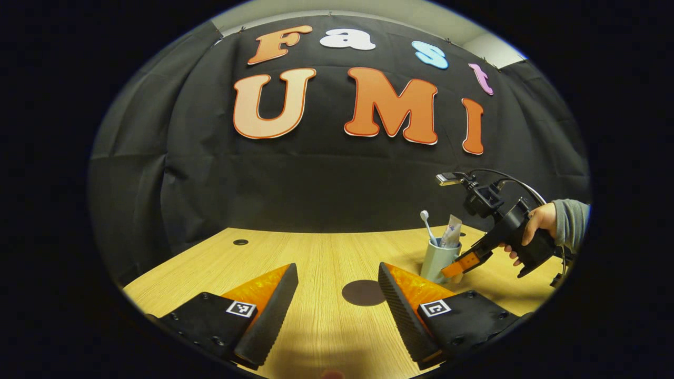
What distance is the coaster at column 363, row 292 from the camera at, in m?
0.290 meters.
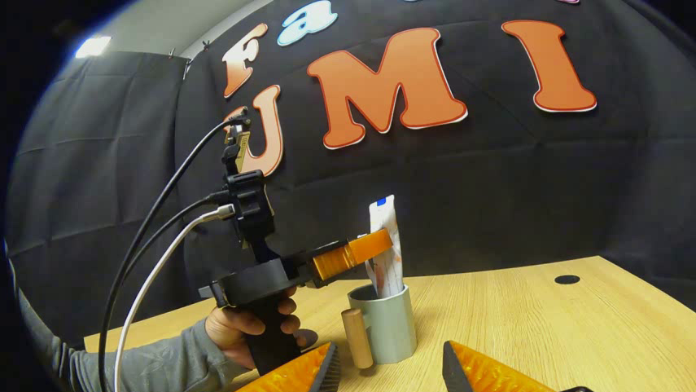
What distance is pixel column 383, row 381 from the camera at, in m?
0.219 meters.
